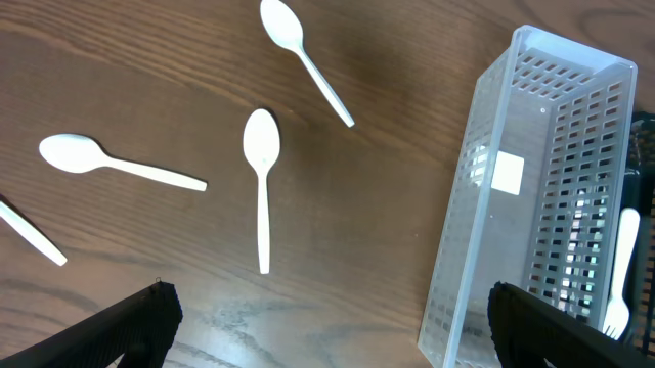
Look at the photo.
[request] How far back from the lens is the white fork? (in millimeters)
[reply] Roughly 364 mm.
[request] how much do we translate the arm in the plane normal to the approach direction to target the white fork
(in millimeters)
[reply] 318 mm right, 219 mm down.
[request] By how much should the gripper move forward to bring its tips level with the white plastic spoon at (22, 225)? (in millimeters)
[reply] Roughly 194 mm.
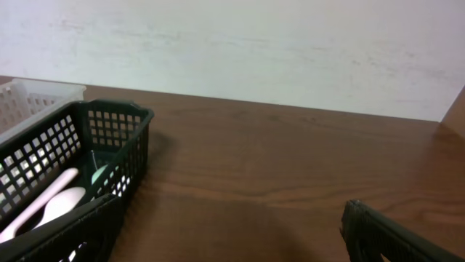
[request] How far back from the lens is the white utensil at (68, 175)? (in millimeters)
[reply] Roughly 320 mm.
[request] By how much should the gripper move forward to bring its tips level with the black basket at (91, 135)? (in millimeters)
[reply] Roughly 254 mm.
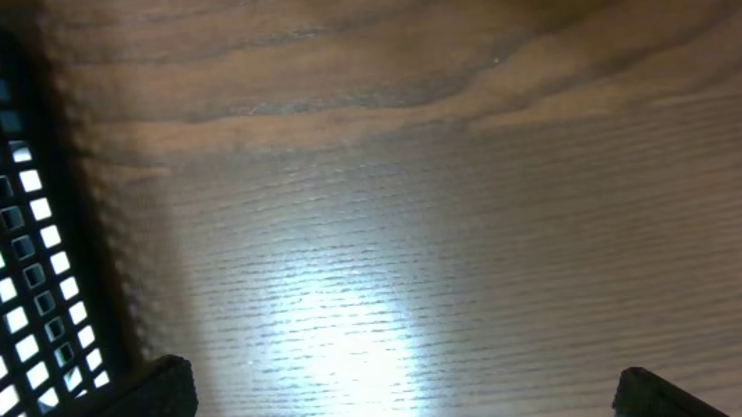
[request] How far back from the lens is the black basket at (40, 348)? (in millimeters)
[reply] Roughly 179 mm.
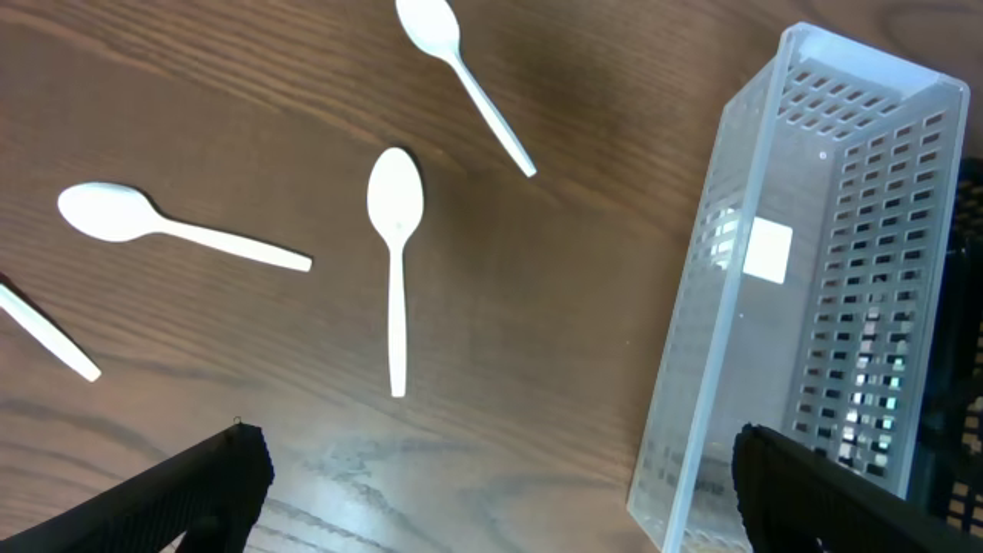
[request] How far back from the lens is the white plastic spoon at (36, 323)? (in millimeters)
[reply] Roughly 313 mm.
